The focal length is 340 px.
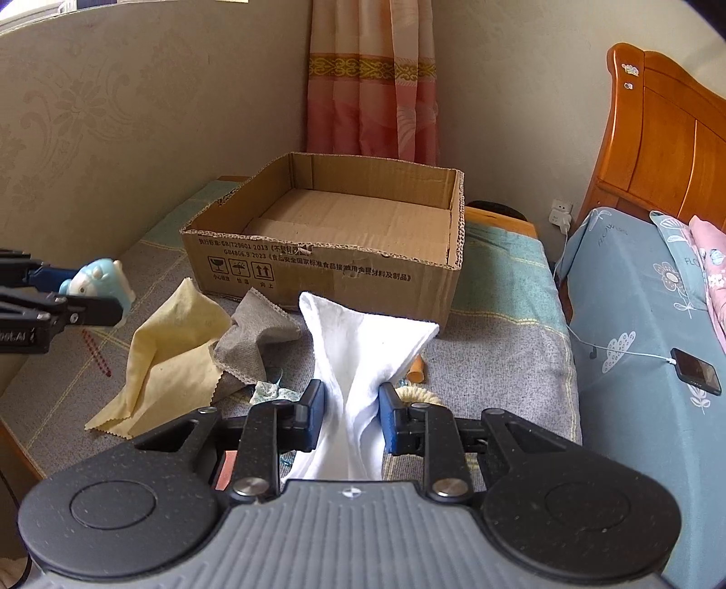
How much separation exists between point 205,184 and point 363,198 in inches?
12.12

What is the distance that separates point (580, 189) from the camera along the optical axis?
1.01m

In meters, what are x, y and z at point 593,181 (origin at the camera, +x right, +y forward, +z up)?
(0.815, 0.866, 0.440)

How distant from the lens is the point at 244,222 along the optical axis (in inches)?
15.31

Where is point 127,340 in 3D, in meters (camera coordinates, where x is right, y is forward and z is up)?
(-0.229, 0.290, -0.029)

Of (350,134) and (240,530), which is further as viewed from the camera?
(350,134)

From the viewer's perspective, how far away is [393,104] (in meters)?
0.75

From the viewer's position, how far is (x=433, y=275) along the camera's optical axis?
0.818 ft

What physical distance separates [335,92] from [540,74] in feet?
2.39

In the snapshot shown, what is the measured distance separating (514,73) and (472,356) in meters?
1.12

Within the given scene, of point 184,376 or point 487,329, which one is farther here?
point 487,329

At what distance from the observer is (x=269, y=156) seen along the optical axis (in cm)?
72.8

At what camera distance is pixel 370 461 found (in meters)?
0.13

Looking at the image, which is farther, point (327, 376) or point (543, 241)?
point (543, 241)

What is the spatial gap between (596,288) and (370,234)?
2.495 ft

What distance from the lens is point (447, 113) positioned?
1024mm

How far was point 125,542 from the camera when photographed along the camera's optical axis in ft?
0.11

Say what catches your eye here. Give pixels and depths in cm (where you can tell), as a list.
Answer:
- phone [696,369]
- yellow cloth [168,362]: 25.1 cm
- woven ring [417,396]
- white cloth [363,345]: 16.6 cm
- grey bench cover [499,362]: 27.3 cm
- small patterned pouch [272,392]
